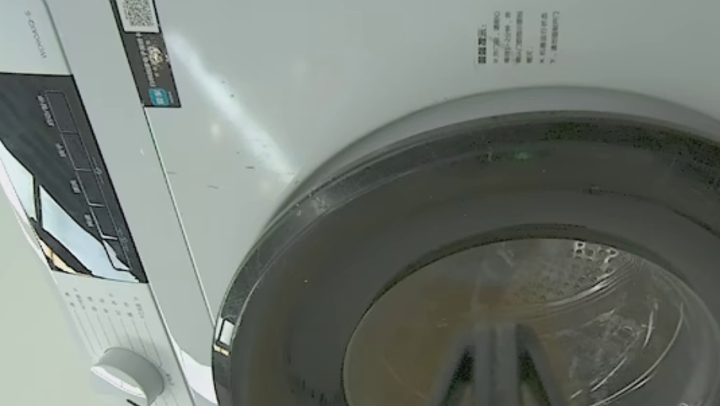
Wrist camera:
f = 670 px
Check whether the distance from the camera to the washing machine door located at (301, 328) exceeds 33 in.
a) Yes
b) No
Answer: b
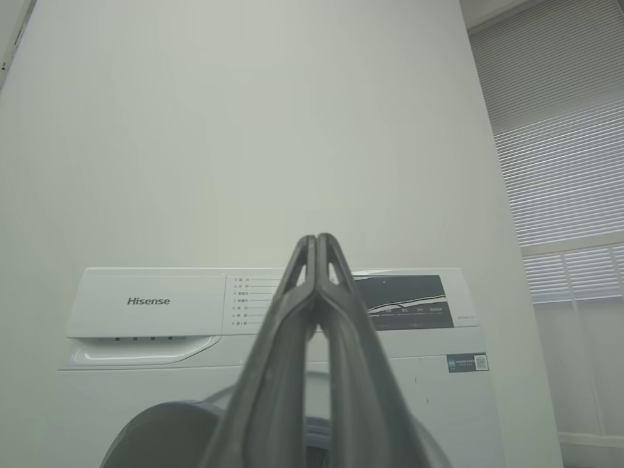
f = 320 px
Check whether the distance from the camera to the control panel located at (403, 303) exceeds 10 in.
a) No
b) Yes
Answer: b
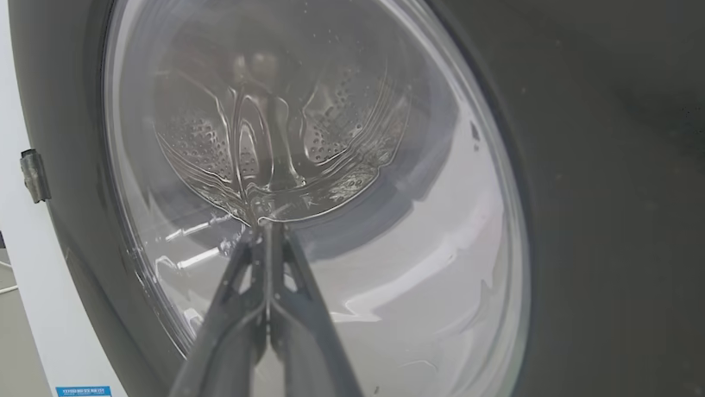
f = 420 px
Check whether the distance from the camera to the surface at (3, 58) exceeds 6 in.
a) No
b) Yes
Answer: b
